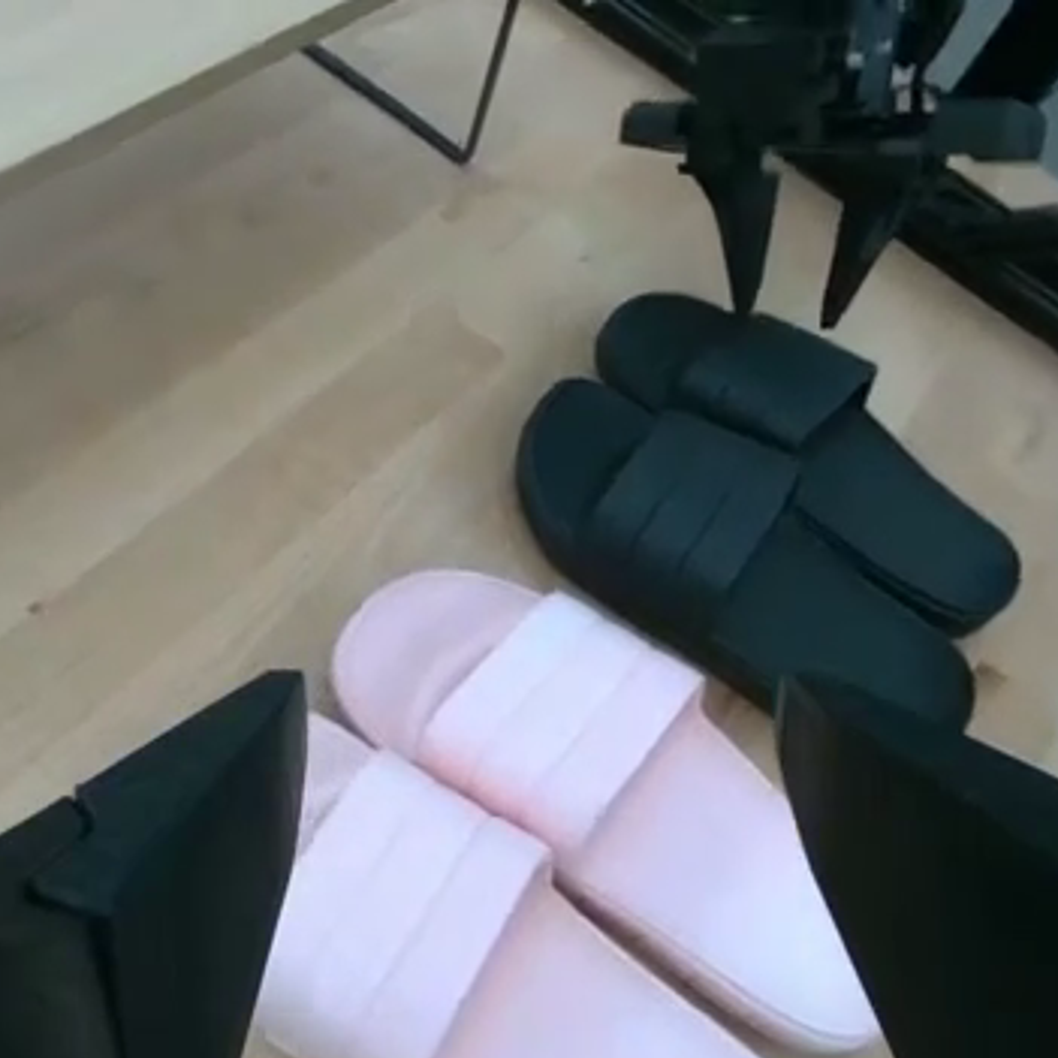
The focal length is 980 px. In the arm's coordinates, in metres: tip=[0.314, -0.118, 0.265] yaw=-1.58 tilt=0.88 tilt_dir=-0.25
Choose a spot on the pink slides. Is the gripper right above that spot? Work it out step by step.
Pink slides: at (550, 788)
Going straight down, the gripper lands at: (306, 947)
Offset right in the picture: about 0.082 m
Offset up in the picture: about 0.055 m
Picture right, in the arm's axes = (cos(yaw), sin(yaw)) = (cos(-1.58), sin(-1.58)) = (-0.009, -1.000)
Picture up, in the arm's axes = (-sin(yaw), cos(yaw)) = (1.000, -0.009)
Move = offset right * picture right + offset up * picture up = 0.082 * (-0.009, -1.000) + 0.055 * (1.000, -0.009) = (0.054, -0.082) m
New position = tip + move = (0.314, -0.118) + (0.054, -0.082) = (0.368, -0.200) m
Length of the move = sqrt(0.054^2 + (-0.082)^2) = 0.098 m
Lined up (within 0.02 m)? 0.098 >= 0.02, so no
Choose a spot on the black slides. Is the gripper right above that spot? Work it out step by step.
Black slides: at (761, 513)
Going straight down, the gripper lands at: (306, 947)
Offset right in the picture: about 0.179 m
Offset up in the picture: about 0.176 m
Picture right, in the arm's axes = (cos(yaw), sin(yaw)) = (cos(-1.58), sin(-1.58)) = (-0.009, -1.000)
Picture up, in the arm's axes = (-sin(yaw), cos(yaw)) = (1.000, -0.009)
Move = offset right * picture right + offset up * picture up = 0.179 * (-0.009, -1.000) + 0.176 * (1.000, -0.009) = (0.174, -0.181) m
New position = tip + move = (0.314, -0.118) + (0.174, -0.181) = (0.488, -0.299) m
Length of the move = sqrt(0.174^2 + (-0.181)^2) = 0.251 m
Lined up (within 0.02 m)? 0.251 >= 0.02, so no
